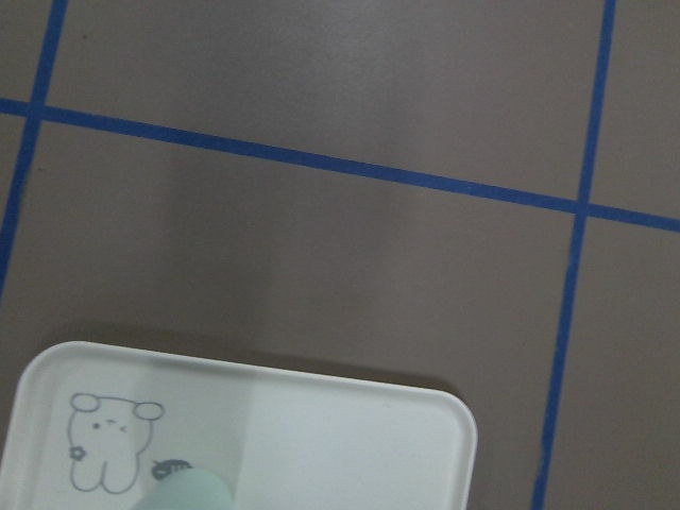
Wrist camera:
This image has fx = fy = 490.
> Tell me the distance between the camera and the spot at pixel (126,137). Use centimetres. Just the number.
33.9
> What distance is the spot at pixel (73,289) from the camera at, in centimetres? Just the number.
33.1
> Determine whether the spot at pixel (163,124) is located at a distance greater than 17 cm from the camera. Return a boolean.
True
> From where this photo was taken, how far away is the spot at pixel (71,48), in centimetres? Just the number.
33.6
> camera to the spot at pixel (527,344) distance pls
Use centimetres. Just the number.
37.1
> Tell me how far into the scene the spot at pixel (305,409) sits, measured from the camera. Use centimetres. Just the number.
34.5
> Looking at this photo, what's the depth of the spot at pixel (386,177), in centimetres? Just the number.
36.1
